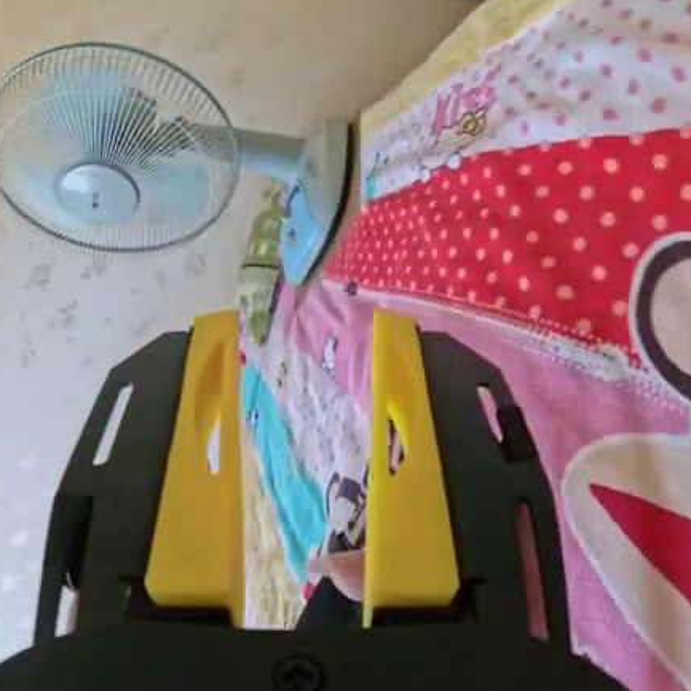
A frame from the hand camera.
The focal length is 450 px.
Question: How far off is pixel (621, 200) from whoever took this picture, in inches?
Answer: ~7.7 inches.

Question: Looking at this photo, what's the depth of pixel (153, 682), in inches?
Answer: ~1.7 inches.

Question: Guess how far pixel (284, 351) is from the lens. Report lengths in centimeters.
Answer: ~74.8 centimeters.

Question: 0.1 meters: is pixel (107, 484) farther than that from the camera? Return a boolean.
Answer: False

